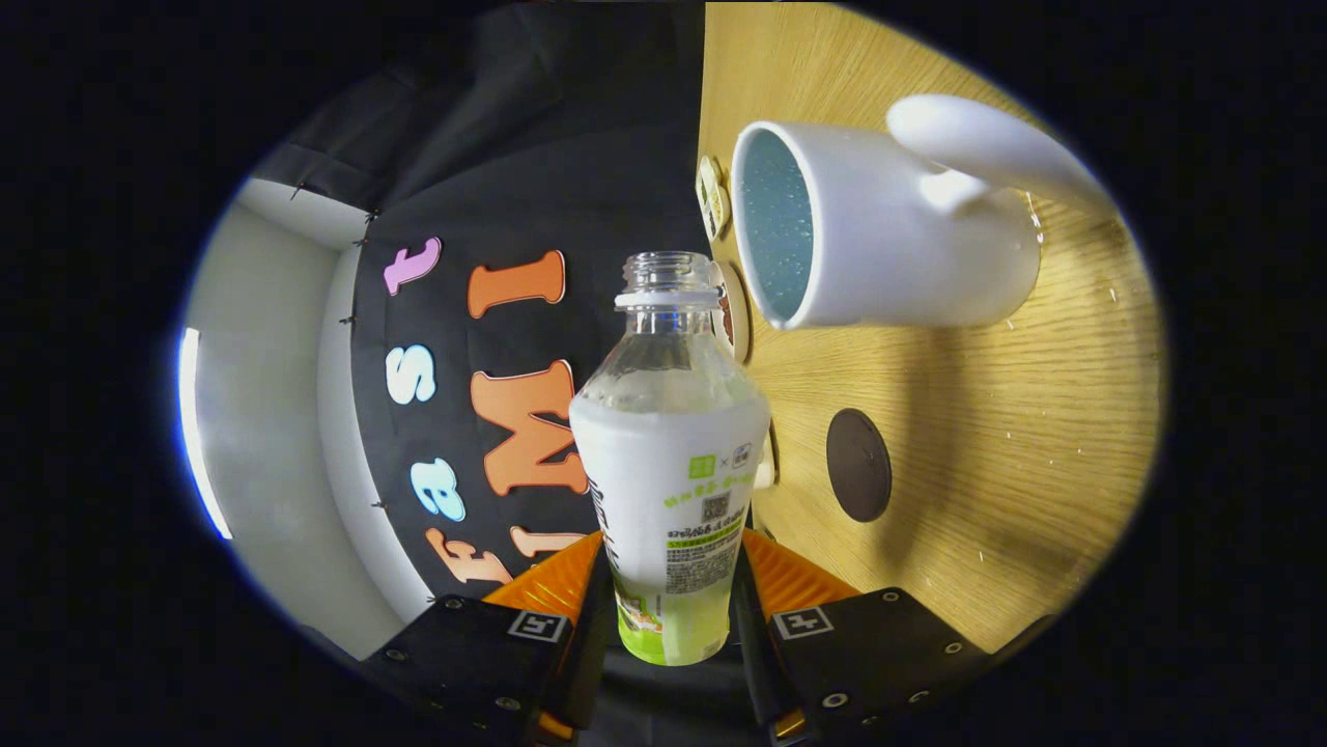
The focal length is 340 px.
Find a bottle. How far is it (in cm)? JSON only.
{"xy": [670, 408], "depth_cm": 7.9}
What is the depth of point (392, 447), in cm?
84.0
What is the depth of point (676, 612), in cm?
9.9
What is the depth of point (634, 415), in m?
0.078
